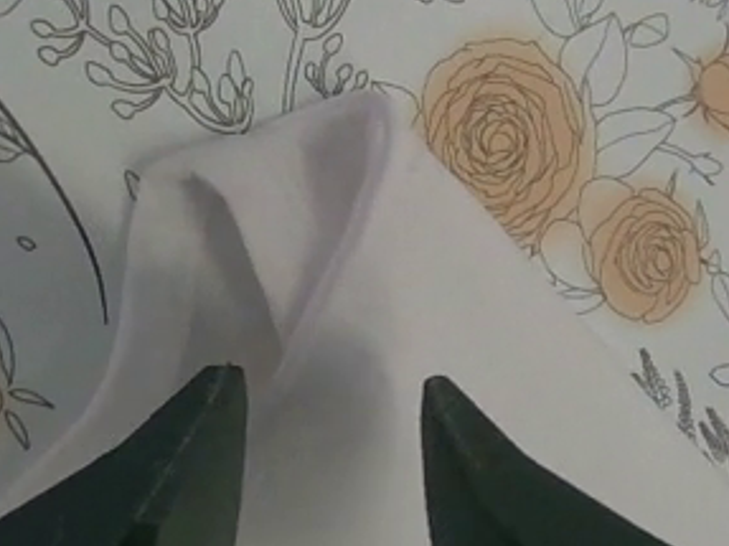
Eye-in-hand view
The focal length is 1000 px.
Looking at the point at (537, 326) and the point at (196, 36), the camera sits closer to the point at (196, 36).
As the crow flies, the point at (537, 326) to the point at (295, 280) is 2.0 inches.
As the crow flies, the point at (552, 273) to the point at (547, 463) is 1.4 inches.
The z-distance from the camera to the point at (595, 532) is 3.4 inches.
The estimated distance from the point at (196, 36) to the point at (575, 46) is 2.9 inches.
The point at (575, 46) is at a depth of 7.5 inches.
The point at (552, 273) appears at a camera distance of 7.6 inches.
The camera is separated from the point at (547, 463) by 7.6 inches.
